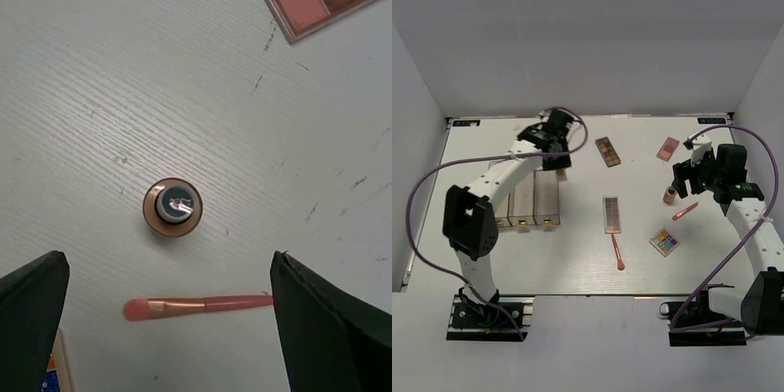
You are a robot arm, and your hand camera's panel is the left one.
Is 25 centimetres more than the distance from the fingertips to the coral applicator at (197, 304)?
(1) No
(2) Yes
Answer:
2
